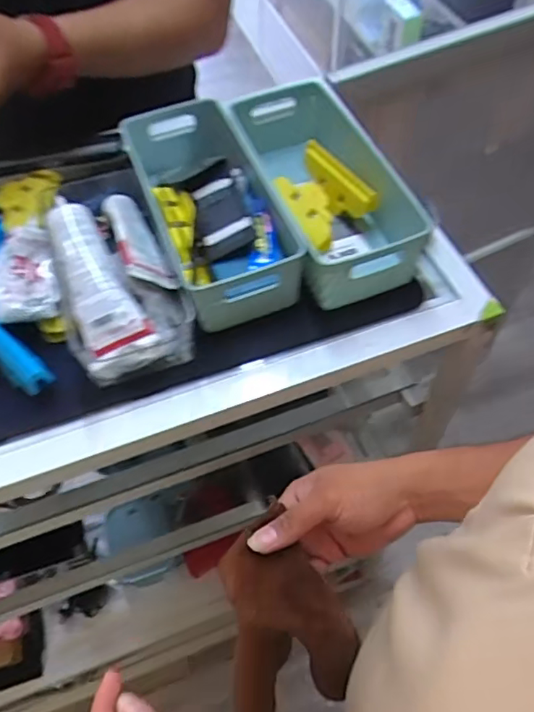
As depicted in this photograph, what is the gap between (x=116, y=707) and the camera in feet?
1.244

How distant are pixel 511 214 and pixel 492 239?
0.200 feet

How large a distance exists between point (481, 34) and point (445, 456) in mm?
622

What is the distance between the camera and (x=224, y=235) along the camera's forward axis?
0.503 m

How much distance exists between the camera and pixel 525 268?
5.836 ft

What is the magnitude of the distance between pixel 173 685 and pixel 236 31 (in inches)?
85.18

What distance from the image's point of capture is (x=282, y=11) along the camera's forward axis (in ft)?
6.123

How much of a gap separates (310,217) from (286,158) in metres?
0.119

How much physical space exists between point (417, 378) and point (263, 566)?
336mm

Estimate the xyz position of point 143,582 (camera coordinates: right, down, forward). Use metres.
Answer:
(-0.236, 0.433, 1.086)

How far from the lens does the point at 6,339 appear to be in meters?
0.461

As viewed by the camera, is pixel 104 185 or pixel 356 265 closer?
pixel 356 265

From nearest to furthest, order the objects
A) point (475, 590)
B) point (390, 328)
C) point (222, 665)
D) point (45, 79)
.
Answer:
point (475, 590)
point (390, 328)
point (45, 79)
point (222, 665)

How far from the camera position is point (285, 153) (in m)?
0.624

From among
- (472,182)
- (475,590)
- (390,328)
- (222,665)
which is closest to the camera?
(475,590)

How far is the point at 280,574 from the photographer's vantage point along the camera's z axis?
0.427 m

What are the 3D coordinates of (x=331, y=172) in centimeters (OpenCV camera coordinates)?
(6.1, -17.4, 54.0)

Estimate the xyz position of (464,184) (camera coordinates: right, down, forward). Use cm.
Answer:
(34.9, -30.3, 100.7)

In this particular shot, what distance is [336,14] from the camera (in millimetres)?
1854

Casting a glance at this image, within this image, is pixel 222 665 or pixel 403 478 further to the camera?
pixel 222 665

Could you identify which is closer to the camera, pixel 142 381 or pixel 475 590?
pixel 475 590

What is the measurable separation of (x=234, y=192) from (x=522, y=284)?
1499 mm

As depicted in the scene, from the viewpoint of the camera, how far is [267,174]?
0.634 meters
